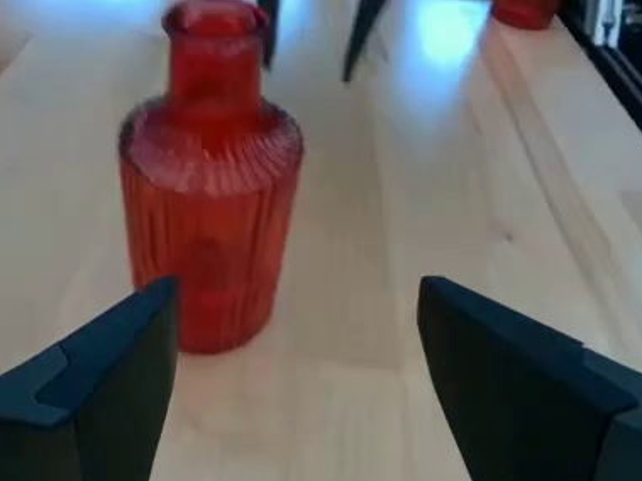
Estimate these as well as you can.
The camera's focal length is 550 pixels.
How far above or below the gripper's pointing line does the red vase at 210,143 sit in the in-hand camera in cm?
up: 1.7cm
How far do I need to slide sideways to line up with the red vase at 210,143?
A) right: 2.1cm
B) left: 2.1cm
B
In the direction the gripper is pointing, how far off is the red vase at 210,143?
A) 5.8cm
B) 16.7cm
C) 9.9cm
A
